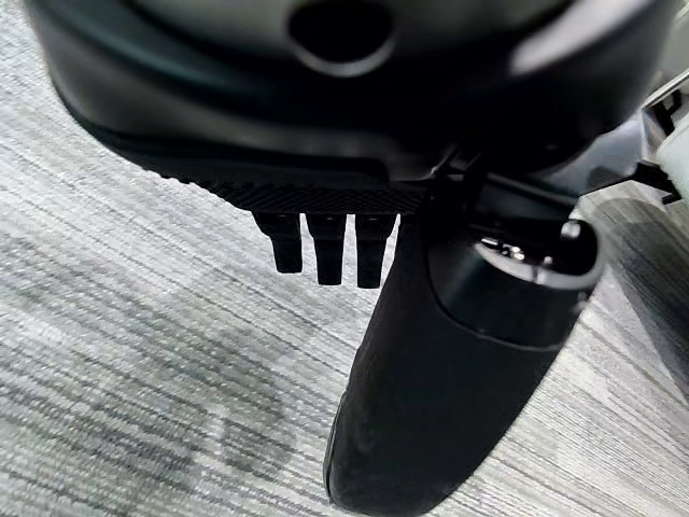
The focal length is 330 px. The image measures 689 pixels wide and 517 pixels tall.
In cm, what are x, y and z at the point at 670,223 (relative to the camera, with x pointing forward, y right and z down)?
(94.6, 90.2, -13.8)

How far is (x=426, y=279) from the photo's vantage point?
5.8 centimetres

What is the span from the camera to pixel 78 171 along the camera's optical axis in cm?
23.0

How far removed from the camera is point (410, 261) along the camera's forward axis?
6.4 cm

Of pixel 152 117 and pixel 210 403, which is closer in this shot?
pixel 152 117

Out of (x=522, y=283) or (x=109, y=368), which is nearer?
(x=522, y=283)

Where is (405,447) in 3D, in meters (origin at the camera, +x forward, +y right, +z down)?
(0.073, 0.010, 0.039)

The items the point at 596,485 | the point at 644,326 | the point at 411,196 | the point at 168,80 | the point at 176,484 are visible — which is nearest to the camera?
the point at 168,80

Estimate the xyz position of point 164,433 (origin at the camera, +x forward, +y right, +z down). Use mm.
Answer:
(202, -122, 101)

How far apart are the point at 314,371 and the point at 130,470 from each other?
12.7cm

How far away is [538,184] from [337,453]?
8.0 centimetres

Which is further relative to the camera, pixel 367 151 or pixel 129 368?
pixel 129 368

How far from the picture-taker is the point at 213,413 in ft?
0.717

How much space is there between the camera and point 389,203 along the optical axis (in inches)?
2.91

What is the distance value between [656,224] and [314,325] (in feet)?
3.417

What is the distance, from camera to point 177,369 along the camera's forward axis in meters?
0.216

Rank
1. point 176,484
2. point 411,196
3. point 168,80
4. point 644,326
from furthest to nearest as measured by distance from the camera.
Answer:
point 644,326 → point 176,484 → point 411,196 → point 168,80

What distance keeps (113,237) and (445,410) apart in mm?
254

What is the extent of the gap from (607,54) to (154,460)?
0.855ft

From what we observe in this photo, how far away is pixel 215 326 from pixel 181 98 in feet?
0.715

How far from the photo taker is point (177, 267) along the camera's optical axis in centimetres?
23.9

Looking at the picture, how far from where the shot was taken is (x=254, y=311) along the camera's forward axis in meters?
0.256

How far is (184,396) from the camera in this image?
0.214 metres
